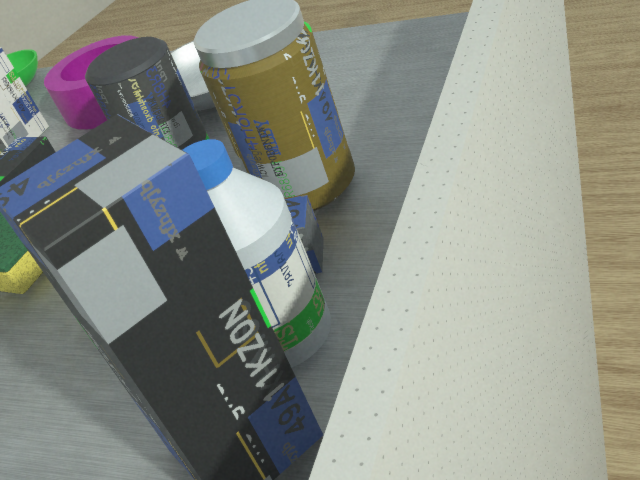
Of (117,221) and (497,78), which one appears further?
(497,78)

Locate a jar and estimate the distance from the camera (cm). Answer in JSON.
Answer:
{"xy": [276, 99], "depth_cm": 52.3}

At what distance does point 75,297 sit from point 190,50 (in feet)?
1.877

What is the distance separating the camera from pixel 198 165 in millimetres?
407

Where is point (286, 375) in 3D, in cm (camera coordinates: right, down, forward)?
(-1.7, 6.9, 39.2)

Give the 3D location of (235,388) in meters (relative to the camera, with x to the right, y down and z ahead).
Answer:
(-0.041, 0.072, 0.373)

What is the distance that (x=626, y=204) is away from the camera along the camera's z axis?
5.865 feet

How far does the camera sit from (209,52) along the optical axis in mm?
512

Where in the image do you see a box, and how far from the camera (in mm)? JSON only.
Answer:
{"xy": [164, 299], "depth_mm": 327}

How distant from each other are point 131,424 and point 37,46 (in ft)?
11.665

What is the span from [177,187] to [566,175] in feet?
1.755

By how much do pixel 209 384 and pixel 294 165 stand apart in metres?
0.233

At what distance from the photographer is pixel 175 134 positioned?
65.8 cm

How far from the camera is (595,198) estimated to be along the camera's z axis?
72.17 inches

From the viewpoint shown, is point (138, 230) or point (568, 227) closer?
point (138, 230)

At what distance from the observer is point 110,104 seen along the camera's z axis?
0.634m

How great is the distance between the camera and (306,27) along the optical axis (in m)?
0.536

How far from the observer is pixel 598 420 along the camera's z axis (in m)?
1.097

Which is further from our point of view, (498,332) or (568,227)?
(568,227)
